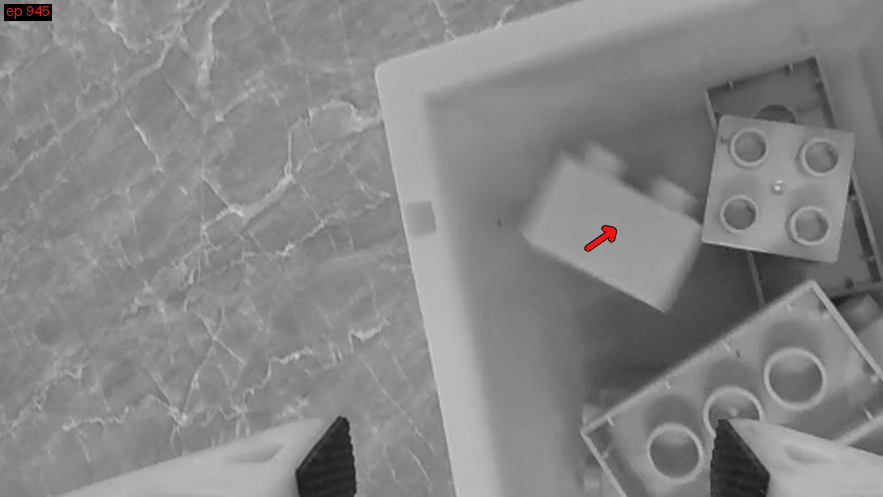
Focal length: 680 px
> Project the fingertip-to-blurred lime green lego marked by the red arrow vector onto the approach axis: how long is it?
Approximately 5.4 cm.
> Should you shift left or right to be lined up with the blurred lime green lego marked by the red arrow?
Right.
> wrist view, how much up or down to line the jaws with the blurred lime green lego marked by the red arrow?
Up 0.5 cm.
